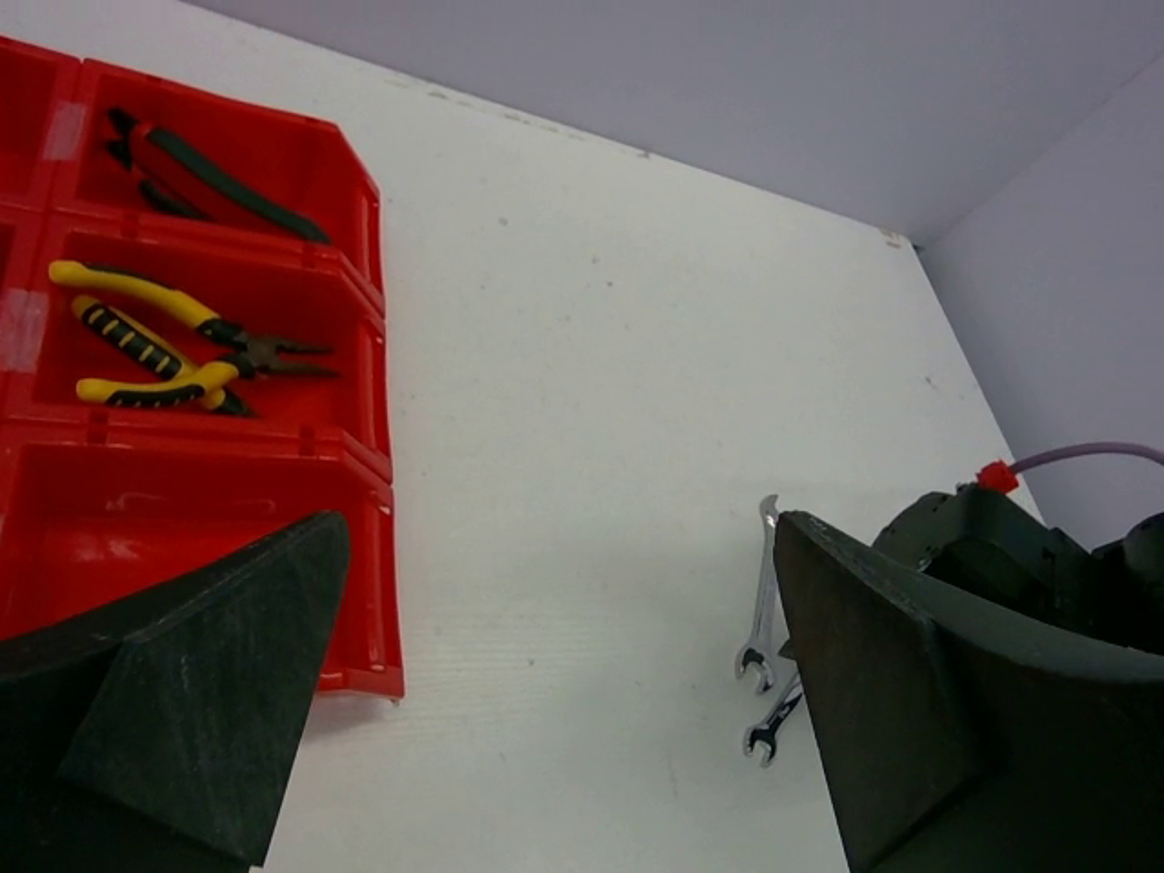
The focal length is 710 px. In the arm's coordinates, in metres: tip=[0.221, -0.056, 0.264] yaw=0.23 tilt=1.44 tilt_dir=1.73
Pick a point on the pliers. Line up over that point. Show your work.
Pliers: pixel (251, 355)
Going straight down, the gripper lands at: (323, 727)
Offset right in the picture ≈ -0.081 m
Offset up in the picture ≈ 0.186 m
Picture right, in the arm's axes = (cos(yaw), sin(yaw)) = (cos(0.23), sin(0.23)) = (0.974, 0.228)
Picture up, in the arm's axes = (-sin(yaw), cos(yaw)) = (-0.228, 0.974)
Move = offset right × picture right + offset up × picture up = -0.081 × (0.974, 0.228) + 0.186 × (-0.228, 0.974) = (-0.121, 0.163) m
Target = tip + move = (0.221, -0.056) + (-0.121, 0.163) = (0.100, 0.107) m
Length of the move = √((-0.121)² + 0.163²) = 0.203 m
Already lined up (within 0.02 m)? 0.203 ≥ 0.02, so no
